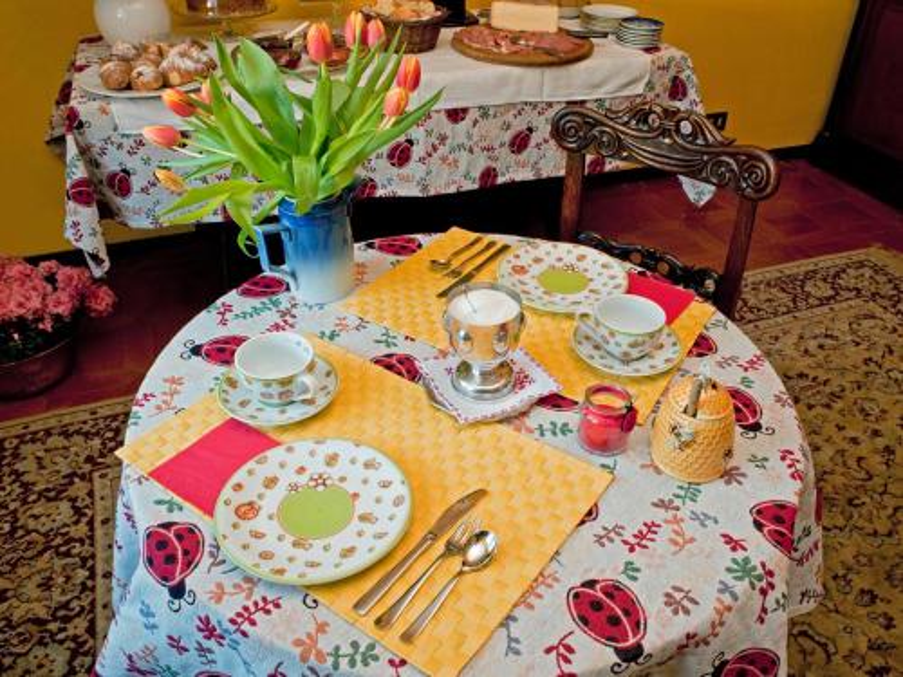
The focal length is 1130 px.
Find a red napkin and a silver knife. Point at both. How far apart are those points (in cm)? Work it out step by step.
Red napkin: pixel (212, 463), depth ≈ 116.0 cm
Silver knife: pixel (418, 549), depth ≈ 106.7 cm
Offset in the image plane ≈ 22.6 cm
Depth offset = 116.0 - 106.7 = 9.3 cm
Straight-line distance = √(offset in the image plane² + depth offset²) = √(22.6² + 9.3²) = 24.4 cm
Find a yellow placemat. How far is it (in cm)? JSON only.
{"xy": [540, 333], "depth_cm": 136.5}
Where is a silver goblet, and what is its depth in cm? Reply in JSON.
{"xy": [484, 338], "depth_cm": 121.7}
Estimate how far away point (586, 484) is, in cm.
113.9
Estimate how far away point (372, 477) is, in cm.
113.1
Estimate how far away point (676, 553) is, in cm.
107.6
